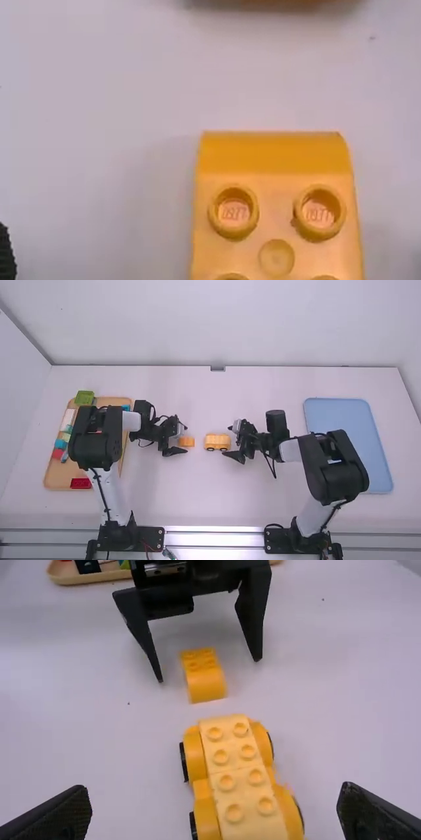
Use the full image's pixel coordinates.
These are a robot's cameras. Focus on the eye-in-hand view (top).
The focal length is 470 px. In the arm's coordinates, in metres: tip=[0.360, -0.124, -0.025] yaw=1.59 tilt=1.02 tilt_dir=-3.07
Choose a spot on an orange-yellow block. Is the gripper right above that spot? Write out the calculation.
Orange-yellow block: pixel (278, 261)
Where the gripper would land: (231, 244)
Offset right in the picture ≈ 0.009 m
Offset up in the picture ≈ -0.004 m
Picture right, in the arm's axes = (cos(yaw), sin(yaw)) = (cos(1.59), sin(1.59)) = (-0.019, 1.000)
Picture up, in the arm's axes = (-sin(yaw), cos(yaw)) = (-1.000, -0.019)
Move = offset right * picture right + offset up * picture up = 0.009 * (-0.019, 1.000) + (-0.004) * (-1.000, -0.019) = (0.004, 0.009) m
Goal = tip + move = (0.360, -0.124) + (0.004, 0.009) = (0.364, -0.115) m
Length of the move = sqrt(0.004^2 + 0.009^2) = 0.010 m
Lined up (within 0.02 m)? 0.010 < 0.02, so yes
